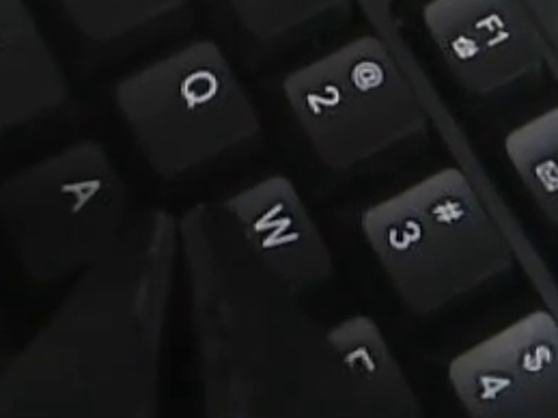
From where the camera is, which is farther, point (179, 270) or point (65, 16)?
point (65, 16)

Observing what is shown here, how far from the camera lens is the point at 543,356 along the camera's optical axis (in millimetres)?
132

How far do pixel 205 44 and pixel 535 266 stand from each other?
48 millimetres

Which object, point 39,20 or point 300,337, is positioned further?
point 39,20

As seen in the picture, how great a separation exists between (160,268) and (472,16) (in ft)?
0.20

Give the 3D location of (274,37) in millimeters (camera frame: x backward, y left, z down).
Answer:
(-133, 0, -21)

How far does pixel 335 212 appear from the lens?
132 mm

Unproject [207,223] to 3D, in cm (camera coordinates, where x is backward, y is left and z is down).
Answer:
(-11.2, 0.7, 0.1)

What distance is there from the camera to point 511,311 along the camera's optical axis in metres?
0.13

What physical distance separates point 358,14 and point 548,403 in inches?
2.02

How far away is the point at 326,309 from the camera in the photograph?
0.13 metres

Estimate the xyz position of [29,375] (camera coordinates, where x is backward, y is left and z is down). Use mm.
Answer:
(-82, 19, 13)

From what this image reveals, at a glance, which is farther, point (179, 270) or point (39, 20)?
point (39, 20)

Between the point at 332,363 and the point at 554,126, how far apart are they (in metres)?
0.06

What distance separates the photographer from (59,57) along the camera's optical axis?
130 mm

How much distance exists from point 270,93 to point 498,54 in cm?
2.9

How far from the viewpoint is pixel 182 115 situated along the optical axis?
0.13 meters

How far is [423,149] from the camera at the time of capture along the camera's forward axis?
0.446ft

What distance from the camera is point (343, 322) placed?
13.0cm

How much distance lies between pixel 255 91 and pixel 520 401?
0.154ft

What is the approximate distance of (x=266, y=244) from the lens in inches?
5.07
